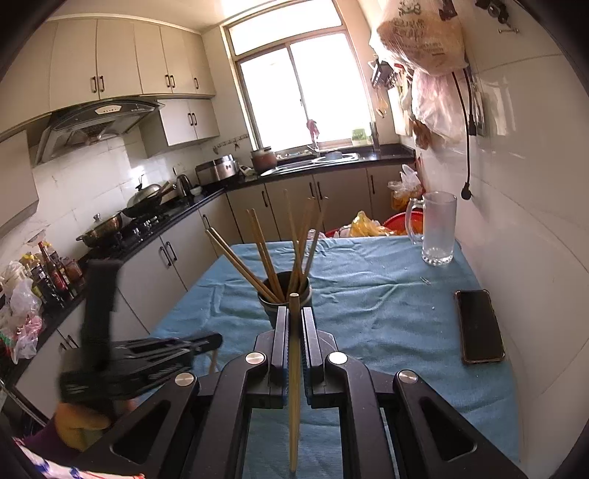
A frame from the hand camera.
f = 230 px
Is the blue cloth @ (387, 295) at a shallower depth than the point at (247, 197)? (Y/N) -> Y
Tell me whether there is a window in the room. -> Yes, there is.
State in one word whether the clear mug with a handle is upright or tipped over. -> Upright
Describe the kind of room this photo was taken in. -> It is a kitchen with cabinets and dark countertops along the walls.
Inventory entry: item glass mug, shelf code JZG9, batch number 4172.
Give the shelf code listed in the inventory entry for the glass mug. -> The shelf code for the glass mug is JZG9.
